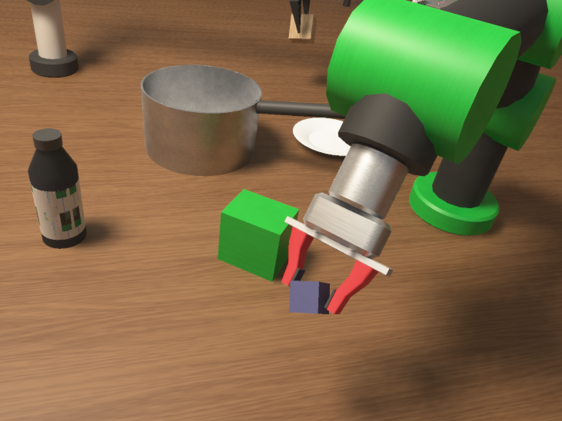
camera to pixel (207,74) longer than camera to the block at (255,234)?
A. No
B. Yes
B
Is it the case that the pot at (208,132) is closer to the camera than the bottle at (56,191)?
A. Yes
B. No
B
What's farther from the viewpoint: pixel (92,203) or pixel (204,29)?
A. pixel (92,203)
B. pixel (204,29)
B
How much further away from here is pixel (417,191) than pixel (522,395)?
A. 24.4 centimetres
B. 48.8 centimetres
A
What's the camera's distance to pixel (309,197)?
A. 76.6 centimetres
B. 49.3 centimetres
A
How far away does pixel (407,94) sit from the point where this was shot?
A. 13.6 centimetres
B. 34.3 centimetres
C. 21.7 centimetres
B
